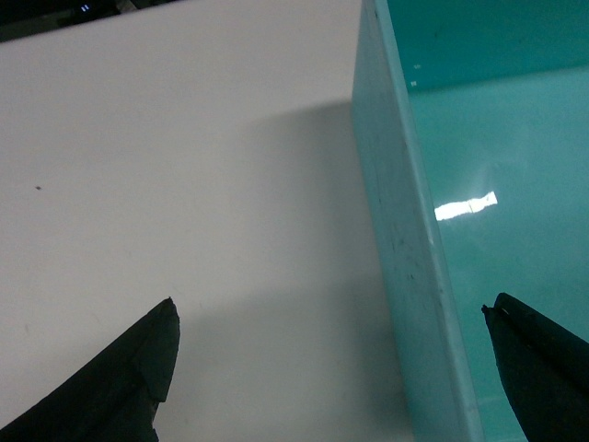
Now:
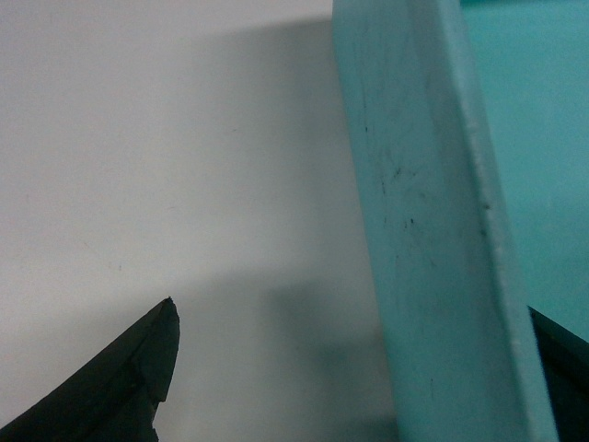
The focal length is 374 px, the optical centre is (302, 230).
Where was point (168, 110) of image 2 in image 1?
[229, 185]
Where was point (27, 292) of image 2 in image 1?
hidden
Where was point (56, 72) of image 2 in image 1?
[143, 159]
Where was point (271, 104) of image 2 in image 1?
[307, 175]
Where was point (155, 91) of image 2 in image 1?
[217, 170]
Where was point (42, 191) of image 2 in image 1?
[140, 252]
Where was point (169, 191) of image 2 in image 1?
[234, 248]
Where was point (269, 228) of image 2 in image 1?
[311, 274]
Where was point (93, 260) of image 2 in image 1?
[181, 303]
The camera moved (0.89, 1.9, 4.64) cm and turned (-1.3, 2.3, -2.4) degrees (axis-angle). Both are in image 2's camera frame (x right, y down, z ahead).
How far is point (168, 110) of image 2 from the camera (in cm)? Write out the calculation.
In image 1: (229, 185)
Lens distortion: small
Without the rotation = (229, 185) rotated by (1.3, -2.3, 2.4) degrees = (215, 173)
Shift in y = 173 - 110 = 63 px
Pixels from centre = 173 - 230 = -57 px
Depth = (focal length * move down - pixels from centre * move ahead) / shift = (374 * 1.9 - (-57) * 4.64) / 63 = (710.6 - (-264.48)) / 63 = 975.08 / 63 = 15.5 cm
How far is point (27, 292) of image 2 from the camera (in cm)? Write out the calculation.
In image 1: hidden, so can't triangulate
Depth by eye: about 13.8 cm
